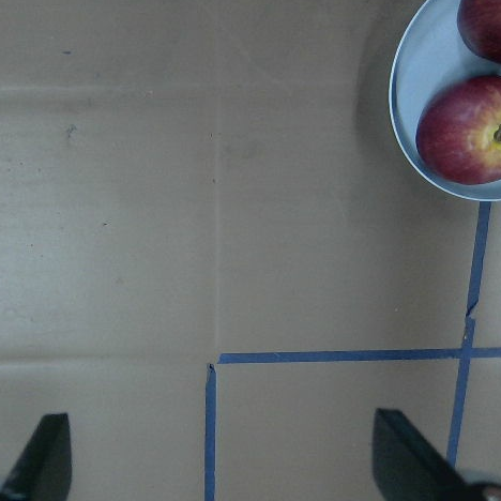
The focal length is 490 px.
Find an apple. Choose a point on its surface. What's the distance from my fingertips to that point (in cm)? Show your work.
Where the fingertips would meet: at (219, 426), depth ≈ 16.0 cm
Apple: at (469, 136), depth ≈ 34.7 cm
Ahead = object depth − fingertip depth = 34.7 − 16.0 = 18.7 cm
Right of the fingertips ≈ 18.8 cm
Down from the fingertips ≈ -13.3 cm
Distance = √(ahead² + right² + down²) = √(18.7² + 18.8² + (-13.3)²) = 29.7 cm
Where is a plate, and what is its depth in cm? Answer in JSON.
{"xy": [433, 59], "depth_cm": 39.2}
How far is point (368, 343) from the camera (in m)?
0.454
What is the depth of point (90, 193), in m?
0.419
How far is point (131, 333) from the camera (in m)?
0.449
